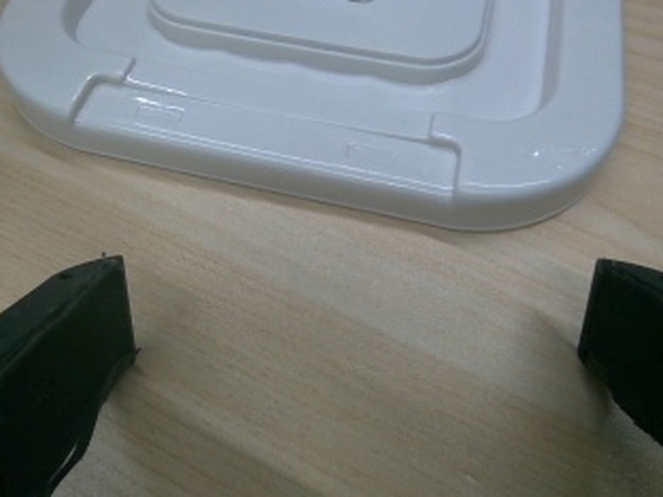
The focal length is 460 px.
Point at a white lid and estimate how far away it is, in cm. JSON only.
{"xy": [343, 92], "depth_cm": 12.3}
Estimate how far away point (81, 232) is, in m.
0.111
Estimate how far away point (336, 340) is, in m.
0.098
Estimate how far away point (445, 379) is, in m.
0.094
